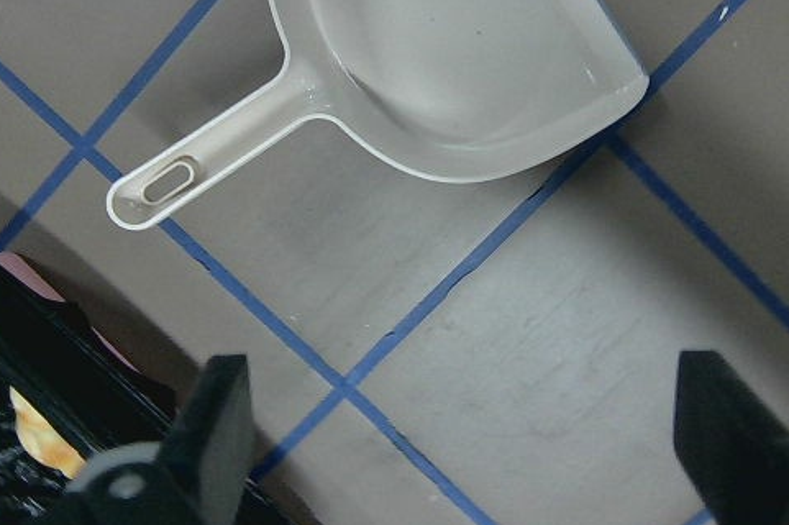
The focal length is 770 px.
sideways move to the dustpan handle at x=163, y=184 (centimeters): left by 15.2
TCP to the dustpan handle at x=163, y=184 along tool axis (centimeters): 26.0
